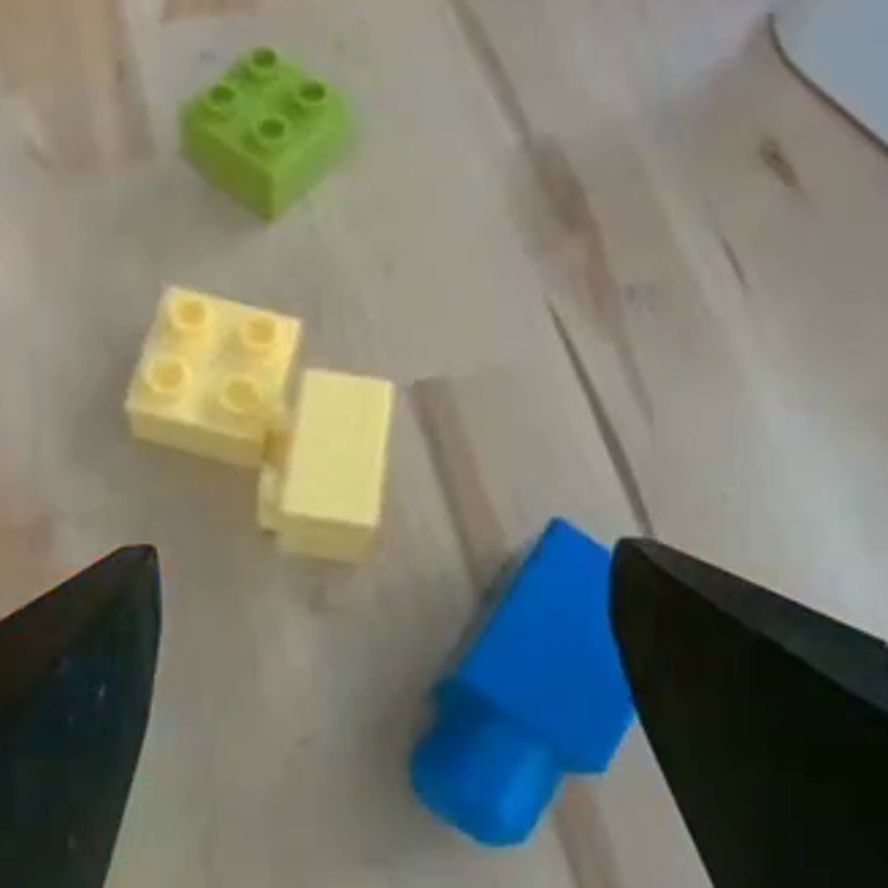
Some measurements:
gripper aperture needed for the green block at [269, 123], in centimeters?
Looks like 3.7 cm.
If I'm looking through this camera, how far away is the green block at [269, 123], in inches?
8.6 in, roughly.
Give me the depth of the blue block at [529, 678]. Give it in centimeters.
Around 16.2 cm.
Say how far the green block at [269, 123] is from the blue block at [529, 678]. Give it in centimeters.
Straight line: 14.4 cm.
